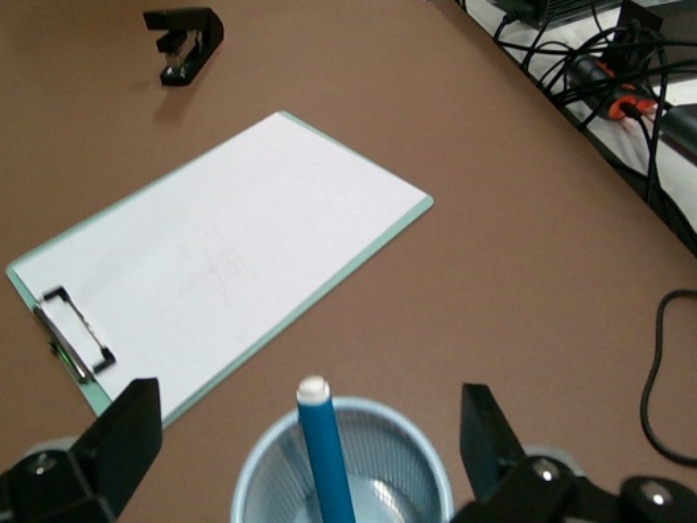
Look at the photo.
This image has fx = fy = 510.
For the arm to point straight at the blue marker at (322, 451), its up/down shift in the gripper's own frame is 5 centimetres down.
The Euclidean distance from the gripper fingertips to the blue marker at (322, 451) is 7 centimetres.
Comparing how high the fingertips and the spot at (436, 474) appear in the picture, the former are higher.
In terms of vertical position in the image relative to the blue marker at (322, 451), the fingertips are further up.
